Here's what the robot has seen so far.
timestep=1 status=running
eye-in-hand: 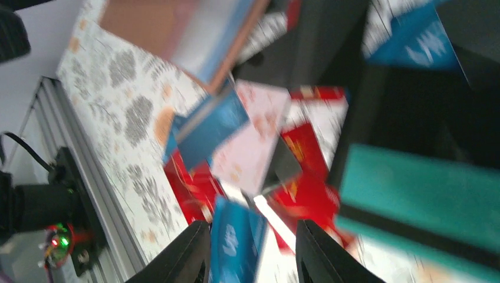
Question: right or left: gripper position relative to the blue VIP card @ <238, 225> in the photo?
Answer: Right

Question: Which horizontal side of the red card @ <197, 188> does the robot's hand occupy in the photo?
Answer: Right

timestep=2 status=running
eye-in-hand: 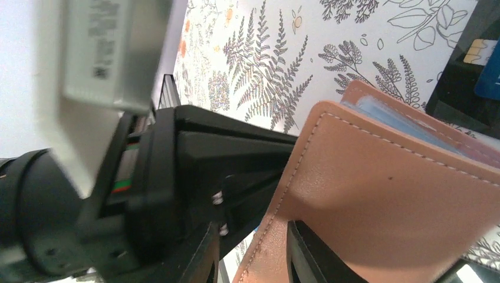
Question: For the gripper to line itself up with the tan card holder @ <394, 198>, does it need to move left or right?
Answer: Right

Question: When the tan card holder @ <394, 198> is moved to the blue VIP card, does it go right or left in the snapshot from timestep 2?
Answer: Right

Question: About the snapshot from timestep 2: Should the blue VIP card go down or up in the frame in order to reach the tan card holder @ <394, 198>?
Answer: Down

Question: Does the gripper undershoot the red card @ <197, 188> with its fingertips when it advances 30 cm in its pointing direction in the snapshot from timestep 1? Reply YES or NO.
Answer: NO

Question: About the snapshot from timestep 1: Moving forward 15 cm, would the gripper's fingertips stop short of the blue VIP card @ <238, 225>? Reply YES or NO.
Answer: NO

